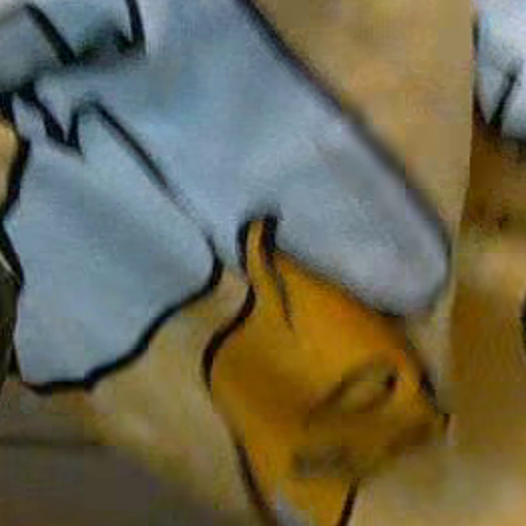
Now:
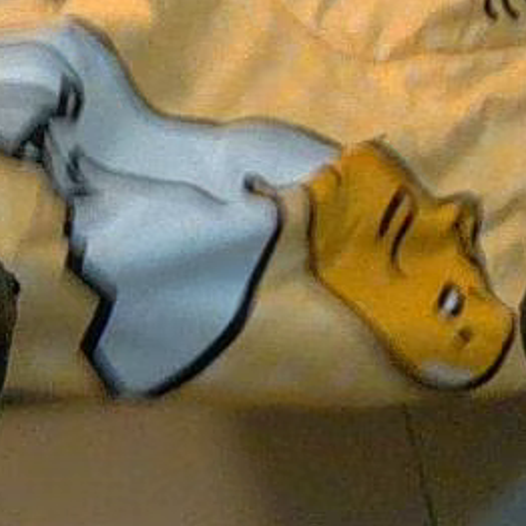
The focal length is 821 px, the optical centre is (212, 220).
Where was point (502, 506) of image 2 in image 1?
out of view
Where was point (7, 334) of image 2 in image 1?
on the gripper
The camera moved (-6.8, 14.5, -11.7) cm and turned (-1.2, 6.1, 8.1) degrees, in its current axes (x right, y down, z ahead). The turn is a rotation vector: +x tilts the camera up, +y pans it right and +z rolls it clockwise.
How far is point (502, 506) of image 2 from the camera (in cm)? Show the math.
Match in image 1: out of view, so can't triangulate
Estimated depth ~ 82.9 cm
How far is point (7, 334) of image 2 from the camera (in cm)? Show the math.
Match in image 1: it moves with the camera, so can't triangulate
Estimated depth ~ 10.2 cm
